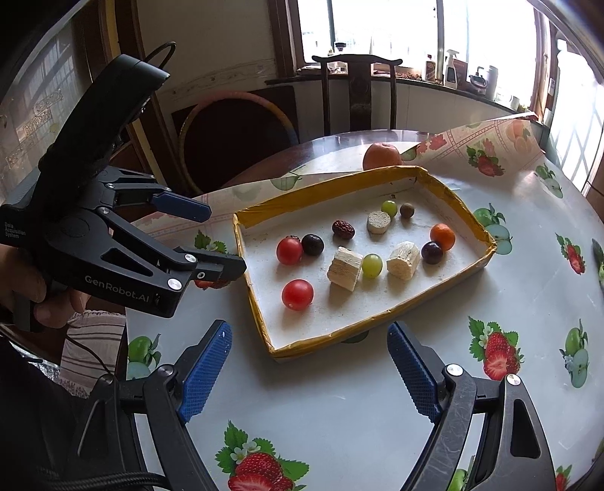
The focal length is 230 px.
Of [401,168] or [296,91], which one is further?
[296,91]

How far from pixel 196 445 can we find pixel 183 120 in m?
1.583

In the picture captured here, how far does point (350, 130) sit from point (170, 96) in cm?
114.6

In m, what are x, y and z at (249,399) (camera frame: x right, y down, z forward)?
(-0.053, 0.125, 0.178)

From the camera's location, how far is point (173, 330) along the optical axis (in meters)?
0.240

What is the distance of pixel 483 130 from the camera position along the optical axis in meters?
0.315

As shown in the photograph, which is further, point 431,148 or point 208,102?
point 208,102

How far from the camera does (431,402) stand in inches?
2.49

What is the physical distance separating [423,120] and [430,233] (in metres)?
1.198

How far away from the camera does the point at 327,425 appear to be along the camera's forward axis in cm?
15.9

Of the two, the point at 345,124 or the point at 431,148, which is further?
the point at 345,124

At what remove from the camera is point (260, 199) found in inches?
13.14

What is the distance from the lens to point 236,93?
1.006m

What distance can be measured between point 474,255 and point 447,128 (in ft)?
4.065

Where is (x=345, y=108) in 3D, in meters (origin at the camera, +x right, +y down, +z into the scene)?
(0.194, -0.794, 1.022)

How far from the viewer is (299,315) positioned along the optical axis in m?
0.230

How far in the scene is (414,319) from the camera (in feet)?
0.715

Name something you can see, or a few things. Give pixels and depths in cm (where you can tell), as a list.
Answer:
- apple (381, 156): 34.3 cm
- hoop (234, 113)
- dark wooden chair (355, 94): 95.0 cm
- shallow yellow-rimmed tray (412, 277): 24.8 cm
